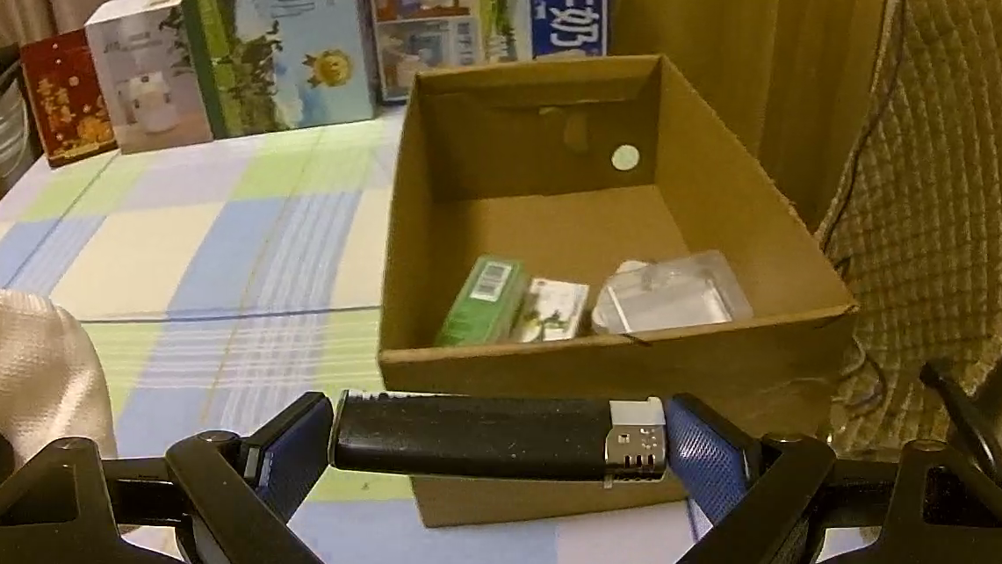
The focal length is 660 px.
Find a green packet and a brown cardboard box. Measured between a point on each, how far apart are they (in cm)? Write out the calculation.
Green packet: at (483, 314), depth: about 38.9 cm
Brown cardboard box: at (508, 167), depth: about 58.3 cm
Gap in the image plane: about 11.2 cm
Depth gap = 58.3 - 38.9 = 19.4 cm
Straight-line distance = sqrt(gap in the image plane^2 + depth gap^2) = sqrt(11.2^2 + 19.4^2) = 22.4 cm
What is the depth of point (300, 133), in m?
0.752
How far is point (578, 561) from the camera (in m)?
0.311
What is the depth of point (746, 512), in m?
0.073
